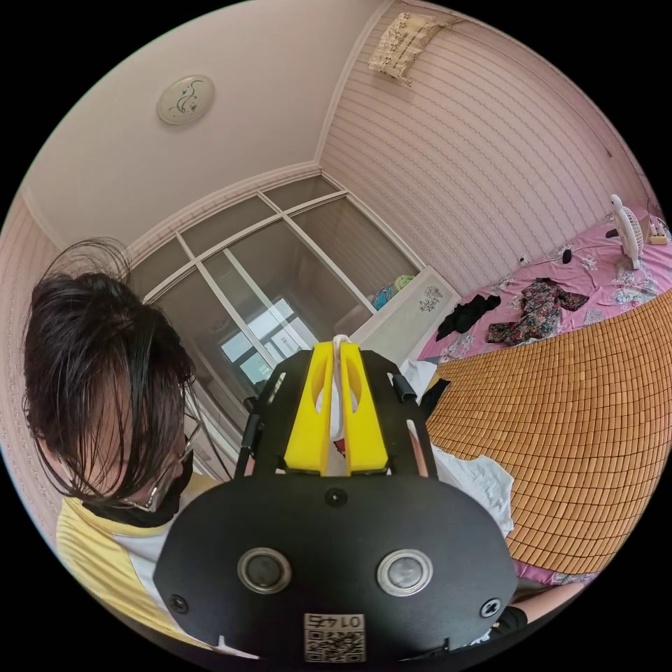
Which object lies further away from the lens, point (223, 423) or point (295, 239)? point (295, 239)
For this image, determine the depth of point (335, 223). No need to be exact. approximately 1.9 meters
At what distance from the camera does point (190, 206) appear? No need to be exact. approximately 1.3 meters
